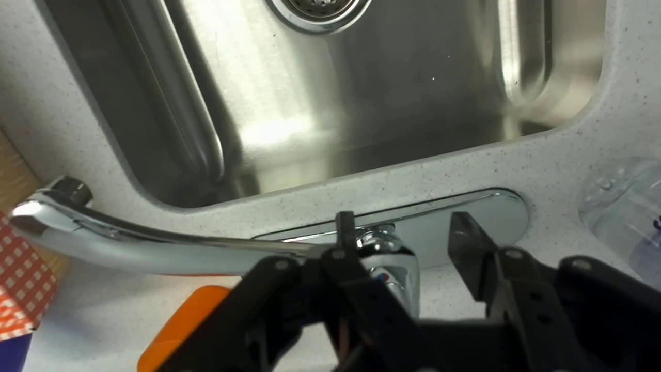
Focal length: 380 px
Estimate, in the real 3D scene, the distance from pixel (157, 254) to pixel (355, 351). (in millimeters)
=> 134
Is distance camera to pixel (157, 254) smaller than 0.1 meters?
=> No.
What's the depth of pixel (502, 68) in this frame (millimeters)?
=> 402
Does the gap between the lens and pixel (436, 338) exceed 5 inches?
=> No.
